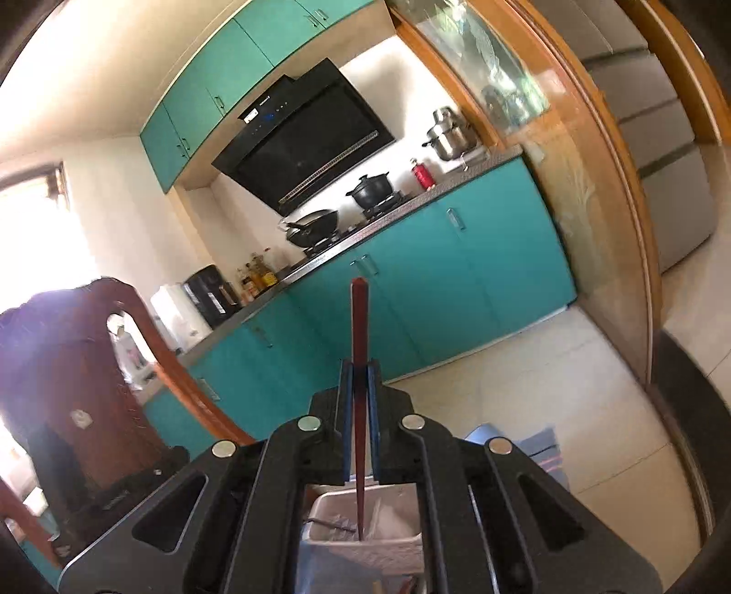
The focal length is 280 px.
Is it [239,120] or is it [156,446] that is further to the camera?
[239,120]

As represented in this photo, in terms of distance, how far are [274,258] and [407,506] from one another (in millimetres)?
1882

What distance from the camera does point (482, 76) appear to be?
78.8cm

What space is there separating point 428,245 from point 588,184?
710 millimetres

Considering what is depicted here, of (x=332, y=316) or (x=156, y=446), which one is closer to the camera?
(x=156, y=446)

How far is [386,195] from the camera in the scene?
1.352 metres

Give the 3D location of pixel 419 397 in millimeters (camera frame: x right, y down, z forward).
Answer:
(275, 476, 1257)

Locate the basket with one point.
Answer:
(366, 539)

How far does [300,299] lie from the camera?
1.420 m

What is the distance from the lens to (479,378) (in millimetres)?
1122

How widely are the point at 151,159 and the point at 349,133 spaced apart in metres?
1.424

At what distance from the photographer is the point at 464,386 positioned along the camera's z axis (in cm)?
113.6

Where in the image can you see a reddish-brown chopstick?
[359, 329]

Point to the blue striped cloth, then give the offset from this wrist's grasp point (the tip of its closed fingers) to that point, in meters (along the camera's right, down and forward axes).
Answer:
(539, 448), offset (0.240, 0.169, 0.154)

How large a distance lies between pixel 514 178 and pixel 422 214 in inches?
16.76

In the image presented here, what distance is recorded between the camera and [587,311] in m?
0.955

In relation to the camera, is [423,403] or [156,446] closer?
[156,446]

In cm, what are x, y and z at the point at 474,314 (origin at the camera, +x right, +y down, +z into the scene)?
(51.5, 8.1, 121.8)

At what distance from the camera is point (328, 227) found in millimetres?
1469

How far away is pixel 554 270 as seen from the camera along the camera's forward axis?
1.034m
